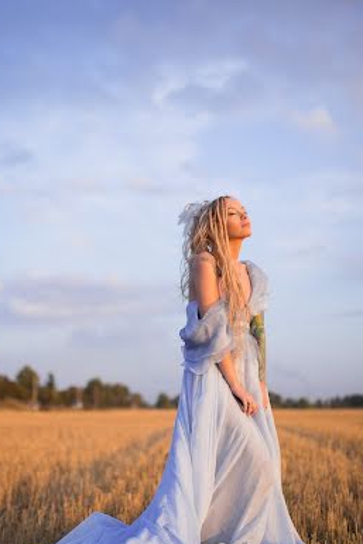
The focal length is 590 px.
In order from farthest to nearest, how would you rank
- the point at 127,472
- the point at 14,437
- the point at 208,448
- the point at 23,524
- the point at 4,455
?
the point at 14,437
the point at 4,455
the point at 127,472
the point at 23,524
the point at 208,448

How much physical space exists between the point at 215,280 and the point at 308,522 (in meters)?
2.77

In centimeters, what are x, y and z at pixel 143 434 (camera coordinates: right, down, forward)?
(-138, 586, 2117)

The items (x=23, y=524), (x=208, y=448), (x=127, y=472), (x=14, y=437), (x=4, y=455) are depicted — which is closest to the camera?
(x=208, y=448)

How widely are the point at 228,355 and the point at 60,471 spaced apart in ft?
24.1

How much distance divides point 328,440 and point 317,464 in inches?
298

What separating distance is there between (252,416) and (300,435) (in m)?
16.2

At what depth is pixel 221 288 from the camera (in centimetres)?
421

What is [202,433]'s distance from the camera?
3895mm

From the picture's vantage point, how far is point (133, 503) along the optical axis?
618cm

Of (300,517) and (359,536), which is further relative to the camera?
(300,517)

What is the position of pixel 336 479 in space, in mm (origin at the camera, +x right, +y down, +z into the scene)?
(2160, 2900, 8322)

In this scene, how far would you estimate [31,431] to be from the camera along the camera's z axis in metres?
22.7

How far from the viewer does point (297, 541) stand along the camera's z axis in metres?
4.04

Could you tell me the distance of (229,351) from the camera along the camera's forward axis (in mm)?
4073

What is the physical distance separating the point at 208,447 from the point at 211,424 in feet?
0.50

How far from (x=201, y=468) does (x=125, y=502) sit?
9.14ft

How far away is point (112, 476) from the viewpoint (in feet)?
29.7

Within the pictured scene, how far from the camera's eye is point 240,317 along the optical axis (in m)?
4.22

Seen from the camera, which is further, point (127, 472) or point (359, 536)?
point (127, 472)

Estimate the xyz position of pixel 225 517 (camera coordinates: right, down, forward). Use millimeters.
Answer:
(295, 1665, 3994)

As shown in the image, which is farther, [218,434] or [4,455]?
[4,455]

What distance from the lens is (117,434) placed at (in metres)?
20.6
